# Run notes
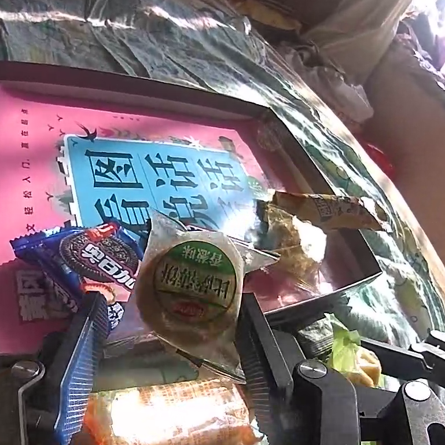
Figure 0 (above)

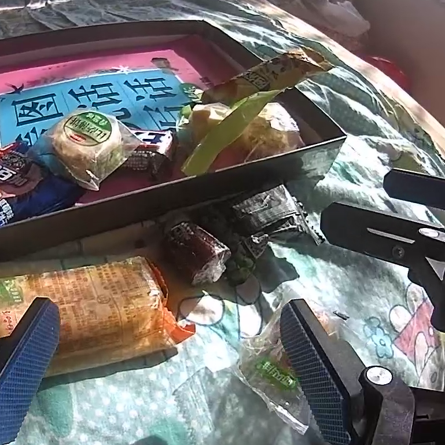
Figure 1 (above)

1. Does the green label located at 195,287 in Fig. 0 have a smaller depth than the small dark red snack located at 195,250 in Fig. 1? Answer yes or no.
yes
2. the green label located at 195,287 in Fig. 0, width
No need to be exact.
about 1 in
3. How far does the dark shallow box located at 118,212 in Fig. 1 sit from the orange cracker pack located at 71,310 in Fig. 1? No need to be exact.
about 2 in
